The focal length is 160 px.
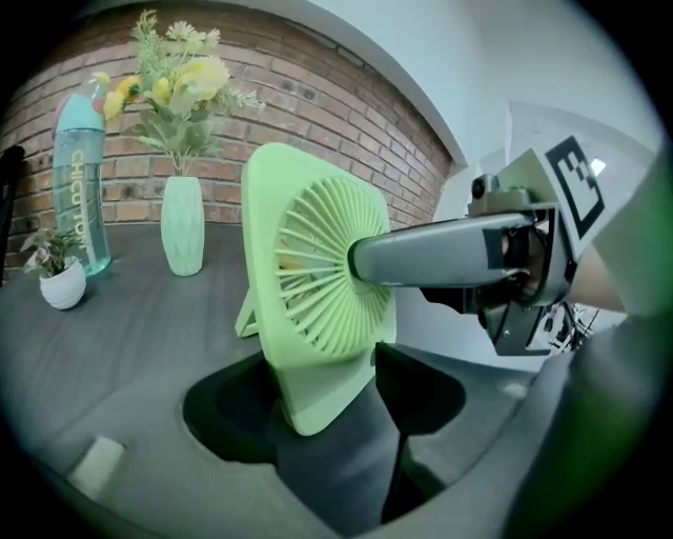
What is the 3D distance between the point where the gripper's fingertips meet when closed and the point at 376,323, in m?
0.028

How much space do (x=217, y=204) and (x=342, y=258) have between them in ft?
1.521

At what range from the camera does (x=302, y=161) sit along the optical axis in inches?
2.83

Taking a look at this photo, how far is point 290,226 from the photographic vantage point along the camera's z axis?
2.90 inches

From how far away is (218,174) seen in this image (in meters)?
0.336

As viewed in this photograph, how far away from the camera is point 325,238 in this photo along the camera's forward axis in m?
0.082

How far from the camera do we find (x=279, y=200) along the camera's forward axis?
6.4 centimetres

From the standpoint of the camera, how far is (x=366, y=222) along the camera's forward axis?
0.110 m

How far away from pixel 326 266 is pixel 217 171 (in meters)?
0.470

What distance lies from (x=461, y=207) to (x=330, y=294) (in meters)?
1.243

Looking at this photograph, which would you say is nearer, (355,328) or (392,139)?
(355,328)

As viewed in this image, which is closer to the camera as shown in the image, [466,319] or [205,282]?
[205,282]

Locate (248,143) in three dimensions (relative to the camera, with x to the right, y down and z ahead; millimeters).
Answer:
(-233, -336, 340)

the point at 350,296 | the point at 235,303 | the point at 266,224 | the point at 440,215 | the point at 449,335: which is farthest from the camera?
the point at 440,215

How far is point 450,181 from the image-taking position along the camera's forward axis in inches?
35.57

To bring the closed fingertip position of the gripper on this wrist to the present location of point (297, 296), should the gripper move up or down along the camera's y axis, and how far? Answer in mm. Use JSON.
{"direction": "up", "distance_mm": 40}

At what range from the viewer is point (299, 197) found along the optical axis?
7.1 cm

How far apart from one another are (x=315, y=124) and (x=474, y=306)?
0.590 m

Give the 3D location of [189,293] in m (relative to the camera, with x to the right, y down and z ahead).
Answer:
(-0.168, 0.032, 0.147)

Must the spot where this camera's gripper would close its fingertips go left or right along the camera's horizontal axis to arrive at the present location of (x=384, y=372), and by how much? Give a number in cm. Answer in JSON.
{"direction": "right", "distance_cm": 2.0}

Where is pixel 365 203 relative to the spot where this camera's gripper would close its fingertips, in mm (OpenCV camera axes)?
(15, -99, 0)

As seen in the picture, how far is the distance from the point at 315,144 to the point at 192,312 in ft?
1.773

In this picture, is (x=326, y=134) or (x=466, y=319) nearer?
(x=466, y=319)

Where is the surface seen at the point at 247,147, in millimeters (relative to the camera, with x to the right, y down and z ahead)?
(-236, -324, 344)

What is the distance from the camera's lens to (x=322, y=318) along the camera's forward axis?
0.081 metres

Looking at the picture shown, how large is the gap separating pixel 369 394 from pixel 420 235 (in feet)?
0.395

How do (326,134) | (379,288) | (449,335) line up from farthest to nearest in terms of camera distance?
(326,134) → (449,335) → (379,288)
